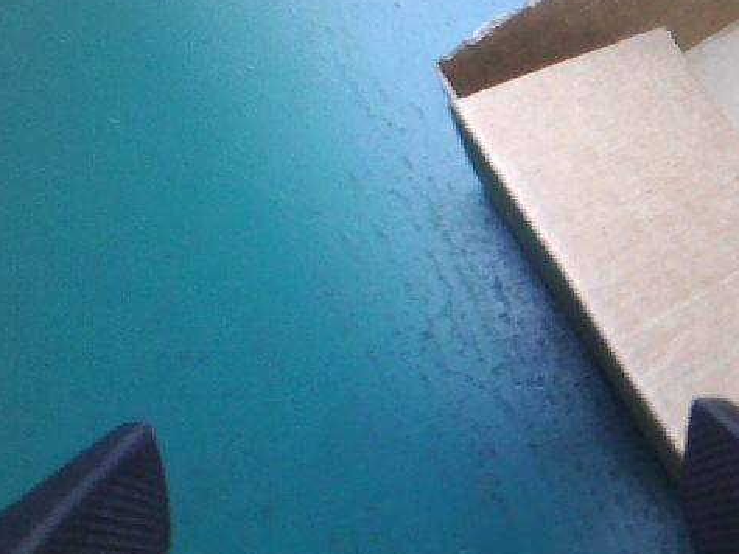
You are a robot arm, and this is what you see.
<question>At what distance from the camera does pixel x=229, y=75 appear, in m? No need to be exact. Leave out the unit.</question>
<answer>0.39</answer>
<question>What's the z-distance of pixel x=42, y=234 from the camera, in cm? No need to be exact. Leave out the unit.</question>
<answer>41</answer>
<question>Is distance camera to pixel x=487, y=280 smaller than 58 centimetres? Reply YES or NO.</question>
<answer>YES</answer>
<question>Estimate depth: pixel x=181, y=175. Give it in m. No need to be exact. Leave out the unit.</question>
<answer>0.39</answer>
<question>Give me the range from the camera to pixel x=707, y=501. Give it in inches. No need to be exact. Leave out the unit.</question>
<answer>4</answer>
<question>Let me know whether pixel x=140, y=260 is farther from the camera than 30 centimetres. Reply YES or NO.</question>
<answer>YES</answer>
